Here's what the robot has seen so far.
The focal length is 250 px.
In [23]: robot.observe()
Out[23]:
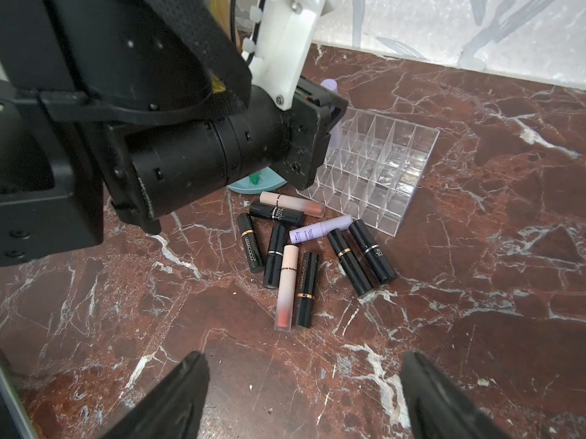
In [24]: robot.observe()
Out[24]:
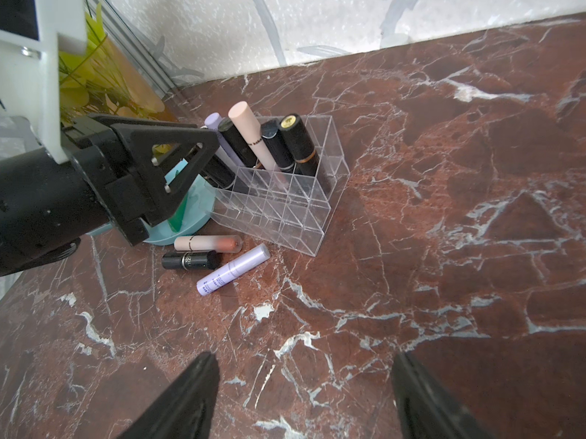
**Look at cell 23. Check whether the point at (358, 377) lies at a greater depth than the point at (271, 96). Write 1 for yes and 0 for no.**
1

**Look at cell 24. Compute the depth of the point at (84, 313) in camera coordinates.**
35.2 cm.

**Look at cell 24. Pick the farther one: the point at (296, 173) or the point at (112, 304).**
The point at (112, 304).

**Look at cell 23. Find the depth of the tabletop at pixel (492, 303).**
24.2 cm.

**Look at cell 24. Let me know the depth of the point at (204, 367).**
8.5 cm.

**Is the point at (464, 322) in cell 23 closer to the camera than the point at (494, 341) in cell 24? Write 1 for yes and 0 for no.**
0

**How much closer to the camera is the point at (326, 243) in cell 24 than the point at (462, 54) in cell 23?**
17.4 cm.

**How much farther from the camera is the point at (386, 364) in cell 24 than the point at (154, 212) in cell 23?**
3.6 cm.

